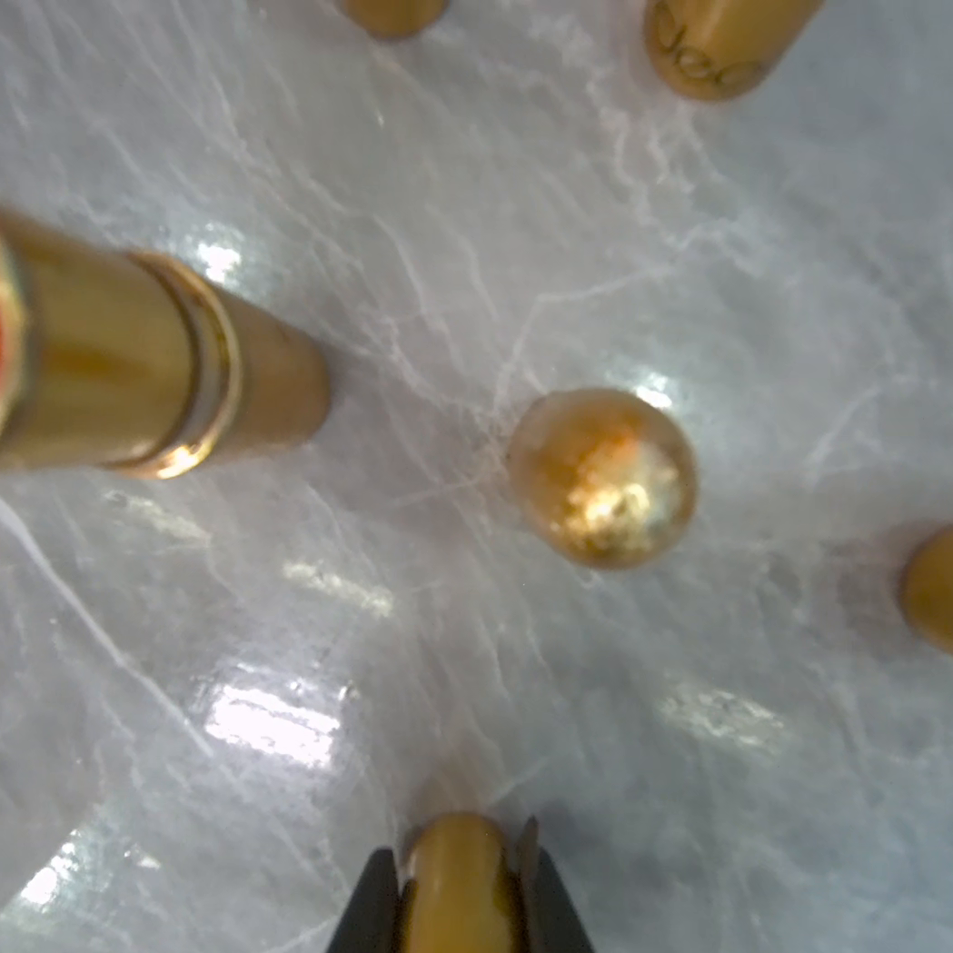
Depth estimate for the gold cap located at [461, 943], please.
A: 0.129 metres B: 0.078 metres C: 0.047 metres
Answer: B
